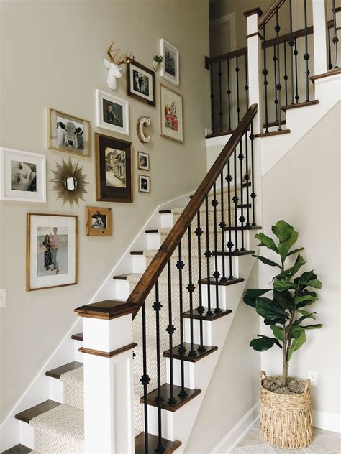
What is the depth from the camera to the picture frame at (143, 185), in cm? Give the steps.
Edge pixels: (144, 175), (144, 193)
Physical size across the view ~ 16.9 cm
Size in the image = 193 - 175 = 18 px
Focal length ~ 370 px
Distance = focal length * physical size / size in the image = 370 * 16.9 / 18 = 347.4 cm
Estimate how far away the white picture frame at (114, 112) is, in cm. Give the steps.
Edge pixels: (96, 89), (128, 135)
Physical size across the view ~ 48.5 cm
Size in the image = sqrt((128 - 96)**2 + (135 - 89)**2) = 56 px
Distance = focal length * physical size / size in the image = 370 * 48.5 / 56 = 320.4 cm
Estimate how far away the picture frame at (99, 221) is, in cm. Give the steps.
Edge pixels: (99, 207), (99, 236)
Physical size across the view ~ 24.0 cm
Size in the image = 236 - 207 = 29 px
Distance = focal length * physical size / size in the image = 370 * 24.0 / 29 = 306.2 cm
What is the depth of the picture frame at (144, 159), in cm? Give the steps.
Edge pixels: (143, 152), (143, 170)
Physical size across the view ~ 17.0 cm
Size in the image = 170 - 152 = 18 px
Distance = focal length * physical size / size in the image = 370 * 17.0 / 18 = 349.4 cm
